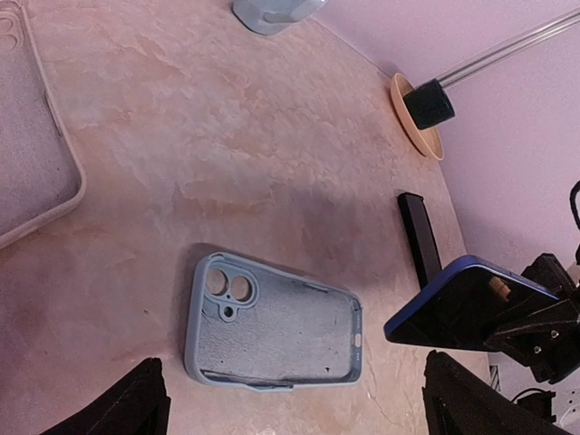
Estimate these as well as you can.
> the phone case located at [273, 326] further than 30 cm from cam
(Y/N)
N
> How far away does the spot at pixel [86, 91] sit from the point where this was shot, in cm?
approximately 15.4 cm
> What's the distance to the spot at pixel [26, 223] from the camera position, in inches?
approximately 4.4 in
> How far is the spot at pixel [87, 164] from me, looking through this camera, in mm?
approximately 146 mm
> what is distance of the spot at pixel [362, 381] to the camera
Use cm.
approximately 24.8 cm
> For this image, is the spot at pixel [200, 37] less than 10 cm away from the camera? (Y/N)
N
